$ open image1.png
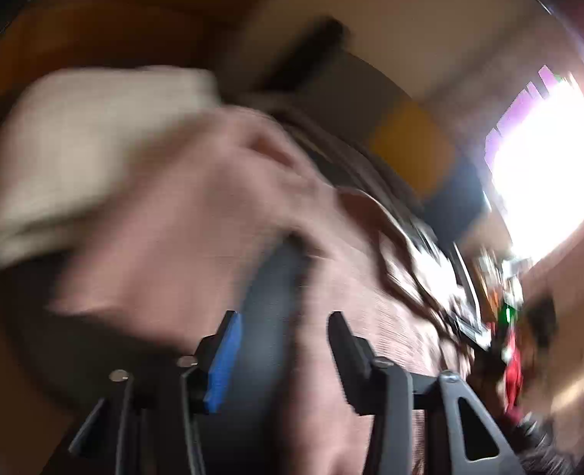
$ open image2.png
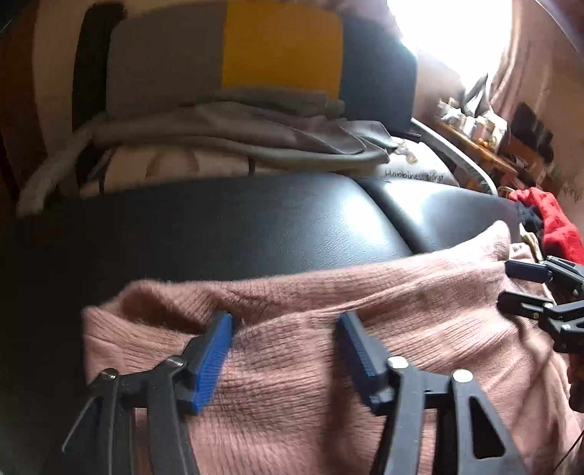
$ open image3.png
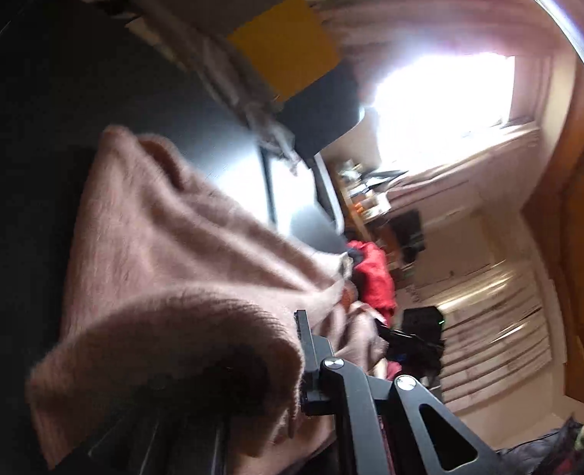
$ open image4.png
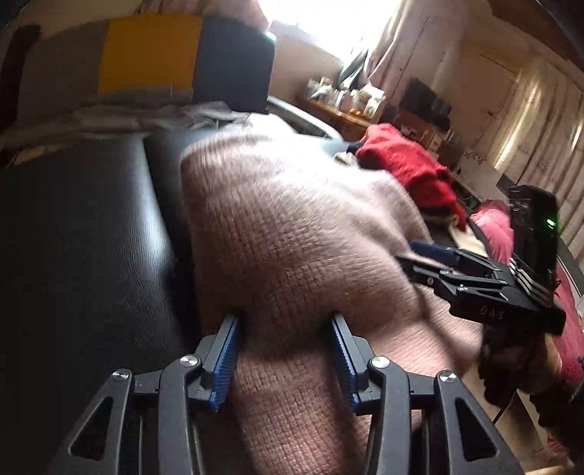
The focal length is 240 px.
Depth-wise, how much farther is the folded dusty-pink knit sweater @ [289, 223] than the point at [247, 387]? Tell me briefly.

I'd say 0.037 m.

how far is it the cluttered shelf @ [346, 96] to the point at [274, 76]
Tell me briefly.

Just about 0.427 m.

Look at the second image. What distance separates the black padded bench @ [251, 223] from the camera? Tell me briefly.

Roughly 0.223 m from the viewpoint.

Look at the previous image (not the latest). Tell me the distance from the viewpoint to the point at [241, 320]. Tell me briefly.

It's roughly 0.070 m from the lens.

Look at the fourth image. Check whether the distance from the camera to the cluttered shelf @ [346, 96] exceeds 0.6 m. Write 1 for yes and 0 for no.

1

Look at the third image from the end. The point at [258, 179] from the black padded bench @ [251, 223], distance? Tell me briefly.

That's roughly 0.082 m.

